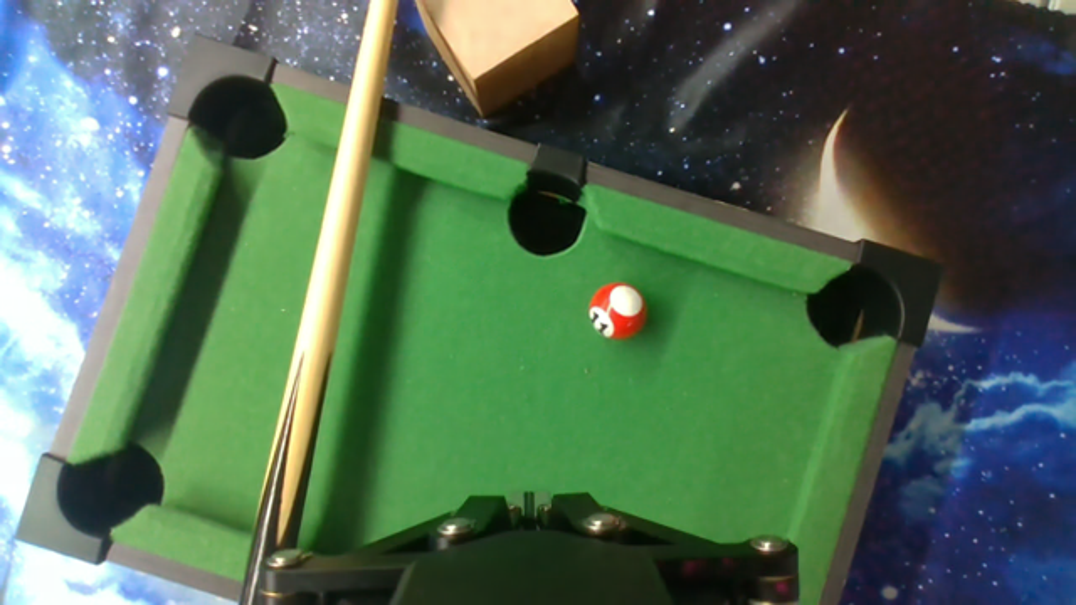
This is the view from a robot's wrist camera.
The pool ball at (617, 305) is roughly 2.4 centimeters across.
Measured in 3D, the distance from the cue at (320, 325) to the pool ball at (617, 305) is 12.4 centimeters.
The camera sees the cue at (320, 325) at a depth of 31.4 centimeters.
